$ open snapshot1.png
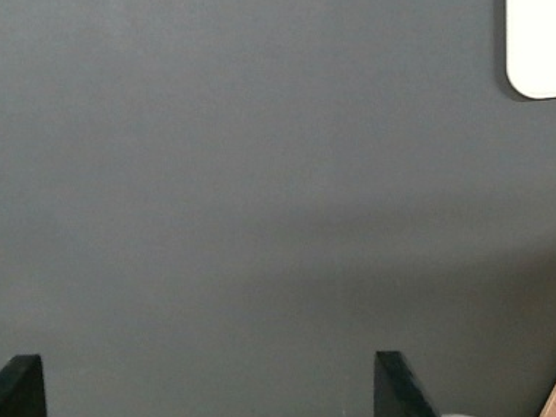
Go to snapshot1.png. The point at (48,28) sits 557 millimeters from the camera.
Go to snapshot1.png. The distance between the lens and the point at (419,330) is 658 millimeters.
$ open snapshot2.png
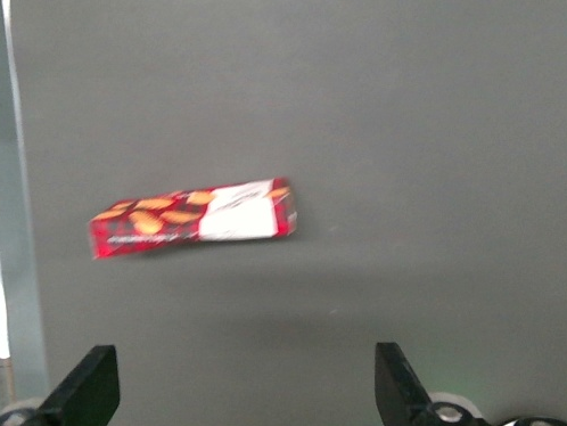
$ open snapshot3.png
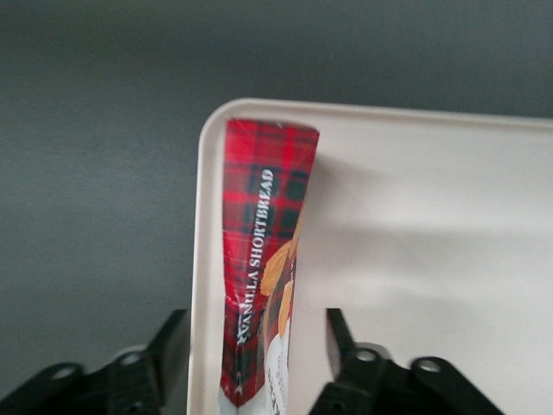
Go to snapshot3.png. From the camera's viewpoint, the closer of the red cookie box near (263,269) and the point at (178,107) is the red cookie box near (263,269).
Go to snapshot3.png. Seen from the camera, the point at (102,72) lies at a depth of 236 millimeters.
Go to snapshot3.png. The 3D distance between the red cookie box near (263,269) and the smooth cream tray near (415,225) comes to 148 millimeters.
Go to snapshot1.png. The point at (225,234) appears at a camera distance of 619 millimeters.
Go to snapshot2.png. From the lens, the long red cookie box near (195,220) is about 468 millimeters away.
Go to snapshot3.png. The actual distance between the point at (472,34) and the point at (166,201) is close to 249 millimeters.
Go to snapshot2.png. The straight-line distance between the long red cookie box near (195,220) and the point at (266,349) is 236 millimeters.
